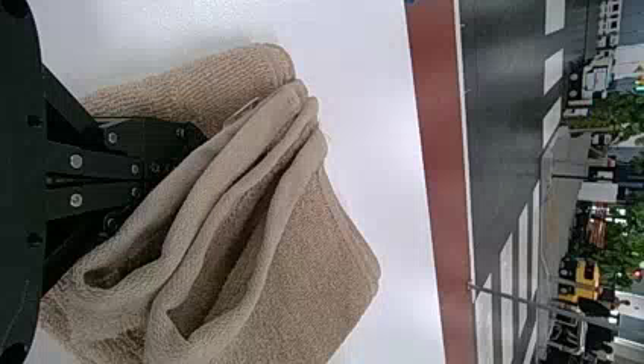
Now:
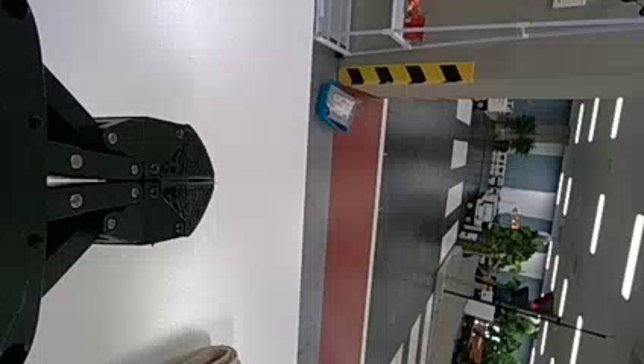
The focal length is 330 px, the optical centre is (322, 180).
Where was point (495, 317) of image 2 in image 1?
[619, 199]
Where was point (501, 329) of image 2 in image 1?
[628, 210]
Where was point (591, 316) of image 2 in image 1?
out of view
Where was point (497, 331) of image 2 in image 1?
[622, 213]
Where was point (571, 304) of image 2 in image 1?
out of view
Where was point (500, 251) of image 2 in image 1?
[621, 121]
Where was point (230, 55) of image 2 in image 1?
out of view
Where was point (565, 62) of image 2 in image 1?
out of view
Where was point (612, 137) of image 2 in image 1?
out of view
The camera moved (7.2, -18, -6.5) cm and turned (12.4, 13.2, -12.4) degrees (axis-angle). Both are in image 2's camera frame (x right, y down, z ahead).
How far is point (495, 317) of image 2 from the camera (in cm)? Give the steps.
Same point in image 1: (619, 199)
Lens distortion: small
Corrected for the turn = (619, 199) rotated by (-12.4, -13.2, 12.4) degrees = (498, 314)
Shift in x = 498 - 495 = 3 px, too small to triangulate
Estimated depth ≈ 1049.3 cm
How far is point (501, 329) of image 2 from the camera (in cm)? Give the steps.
Same point in image 1: (628, 210)
Lens distortion: small
Corrected for the turn = (628, 210) rotated by (-12.4, -13.2, 12.4) degrees = (504, 325)
Shift in y = 325 - 329 = -4 px, too small to triangulate
Estimated depth ≈ 1023.9 cm
